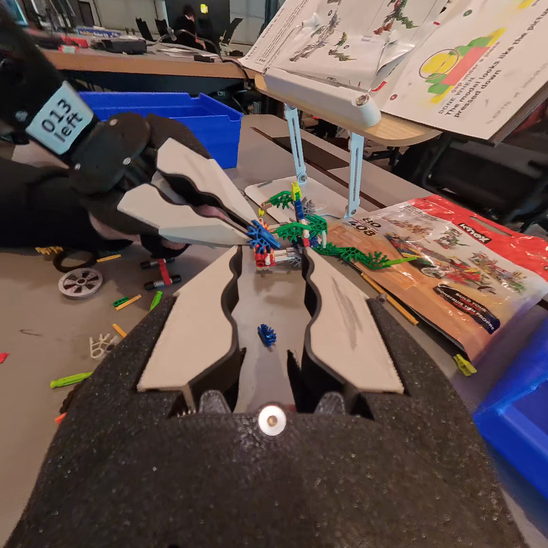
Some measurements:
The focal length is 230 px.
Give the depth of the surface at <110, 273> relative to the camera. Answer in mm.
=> 274
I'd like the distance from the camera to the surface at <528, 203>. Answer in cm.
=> 96.1
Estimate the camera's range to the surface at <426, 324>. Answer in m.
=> 0.261
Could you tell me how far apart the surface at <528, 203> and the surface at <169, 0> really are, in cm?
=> 712.4
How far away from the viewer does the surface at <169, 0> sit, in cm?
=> 463.4
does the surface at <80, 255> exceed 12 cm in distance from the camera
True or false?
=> true
